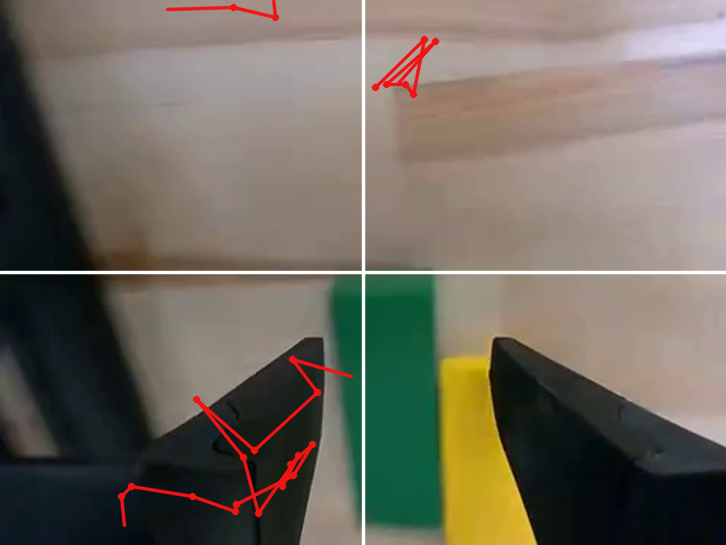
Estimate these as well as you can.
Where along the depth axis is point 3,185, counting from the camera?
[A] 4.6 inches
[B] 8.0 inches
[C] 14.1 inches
[A] 4.6 inches
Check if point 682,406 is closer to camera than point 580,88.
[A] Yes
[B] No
[B] No
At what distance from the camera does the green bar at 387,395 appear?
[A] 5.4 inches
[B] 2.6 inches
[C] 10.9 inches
[A] 5.4 inches
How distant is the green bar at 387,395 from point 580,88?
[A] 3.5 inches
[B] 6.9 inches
[A] 3.5 inches
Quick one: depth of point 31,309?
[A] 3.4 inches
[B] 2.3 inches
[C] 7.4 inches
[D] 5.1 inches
[D] 5.1 inches
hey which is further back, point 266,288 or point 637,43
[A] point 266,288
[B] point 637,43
[A] point 266,288
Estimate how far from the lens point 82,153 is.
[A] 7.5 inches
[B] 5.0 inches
[B] 5.0 inches
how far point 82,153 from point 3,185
0.8 inches
